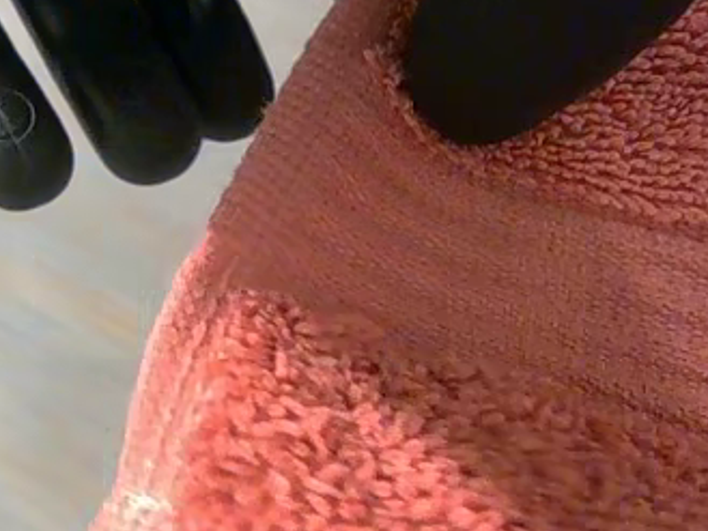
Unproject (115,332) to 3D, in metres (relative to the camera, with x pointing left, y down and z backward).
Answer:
(0.138, 0.039, -0.478)

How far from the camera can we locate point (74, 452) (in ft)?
1.543

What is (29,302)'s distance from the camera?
1.568ft

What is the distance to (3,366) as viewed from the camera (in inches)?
18.63

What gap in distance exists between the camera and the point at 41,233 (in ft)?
1.583

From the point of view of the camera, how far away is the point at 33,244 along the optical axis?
0.482m

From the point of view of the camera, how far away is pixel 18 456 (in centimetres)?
46.8

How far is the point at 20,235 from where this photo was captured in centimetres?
48.2

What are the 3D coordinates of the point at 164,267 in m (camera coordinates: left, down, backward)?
(0.110, 0.001, -0.483)

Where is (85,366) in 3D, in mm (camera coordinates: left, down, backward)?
(154, 58, -476)

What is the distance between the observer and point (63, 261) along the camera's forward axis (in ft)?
1.580

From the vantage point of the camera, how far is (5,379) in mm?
473
